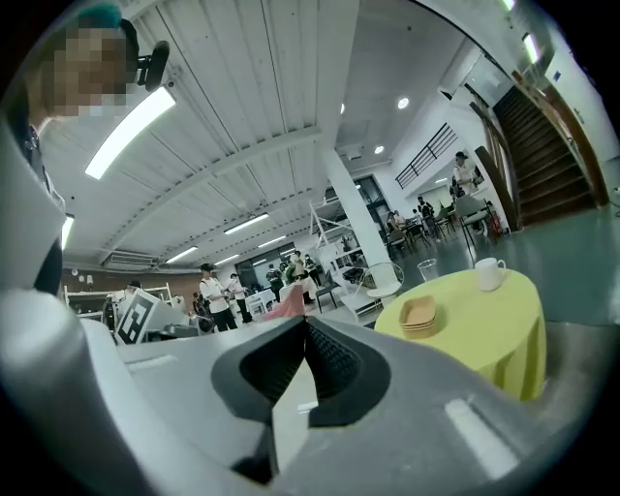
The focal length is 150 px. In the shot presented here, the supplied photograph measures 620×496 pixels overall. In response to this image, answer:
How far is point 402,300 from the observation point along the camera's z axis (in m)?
0.610

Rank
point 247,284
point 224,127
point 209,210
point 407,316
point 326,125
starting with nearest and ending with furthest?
point 407,316, point 224,127, point 326,125, point 209,210, point 247,284

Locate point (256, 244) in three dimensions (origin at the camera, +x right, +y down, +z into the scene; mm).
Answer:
(-1710, -58, 4649)

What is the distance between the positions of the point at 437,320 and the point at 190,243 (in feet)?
16.591

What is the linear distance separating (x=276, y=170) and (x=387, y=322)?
109.96 inches

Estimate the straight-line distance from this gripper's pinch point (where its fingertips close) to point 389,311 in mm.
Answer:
643

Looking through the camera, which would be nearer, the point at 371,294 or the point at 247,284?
the point at 371,294

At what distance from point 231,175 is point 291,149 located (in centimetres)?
109.3

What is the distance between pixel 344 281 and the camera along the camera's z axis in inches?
83.30

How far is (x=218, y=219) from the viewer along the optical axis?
3297 mm

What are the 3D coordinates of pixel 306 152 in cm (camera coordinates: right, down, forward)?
(-3.2, -164.7, 231.6)

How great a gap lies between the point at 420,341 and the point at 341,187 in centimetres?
208.8

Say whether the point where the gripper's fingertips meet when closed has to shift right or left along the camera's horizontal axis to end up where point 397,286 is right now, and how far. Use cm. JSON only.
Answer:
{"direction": "right", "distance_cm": 98.8}

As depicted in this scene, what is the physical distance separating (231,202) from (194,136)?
177.4 cm

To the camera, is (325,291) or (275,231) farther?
(275,231)

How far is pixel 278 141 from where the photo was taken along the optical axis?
1765 mm

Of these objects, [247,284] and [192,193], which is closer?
[192,193]

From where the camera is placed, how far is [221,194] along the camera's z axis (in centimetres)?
249.8

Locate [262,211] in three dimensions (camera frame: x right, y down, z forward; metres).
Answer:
(-1.220, -0.915, 3.707)

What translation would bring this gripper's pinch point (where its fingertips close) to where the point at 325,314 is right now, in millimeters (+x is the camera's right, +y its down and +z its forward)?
(344, 1329, 2703)

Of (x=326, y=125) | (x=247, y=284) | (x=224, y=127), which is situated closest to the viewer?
(x=224, y=127)

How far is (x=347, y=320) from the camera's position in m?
2.161

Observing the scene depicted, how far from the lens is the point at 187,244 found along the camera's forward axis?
3593 mm

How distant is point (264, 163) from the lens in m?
2.218

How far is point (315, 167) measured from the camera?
2793 millimetres

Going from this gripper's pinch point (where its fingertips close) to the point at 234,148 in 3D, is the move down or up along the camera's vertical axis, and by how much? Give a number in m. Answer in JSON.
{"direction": "up", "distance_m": 1.405}

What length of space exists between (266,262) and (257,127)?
151.45 inches
